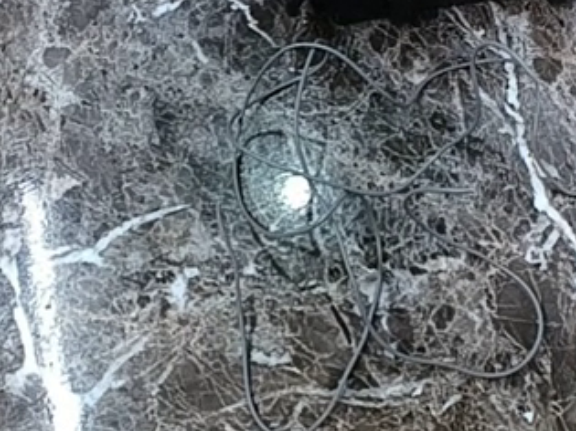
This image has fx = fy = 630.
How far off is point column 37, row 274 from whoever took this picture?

~26.0 cm

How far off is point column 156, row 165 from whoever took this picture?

~28.0 cm

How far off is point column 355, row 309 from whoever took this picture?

~24.4 cm

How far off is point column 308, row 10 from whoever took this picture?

~31.6 cm

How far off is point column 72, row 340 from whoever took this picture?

~24.6 cm

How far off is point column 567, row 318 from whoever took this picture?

~23.3 cm

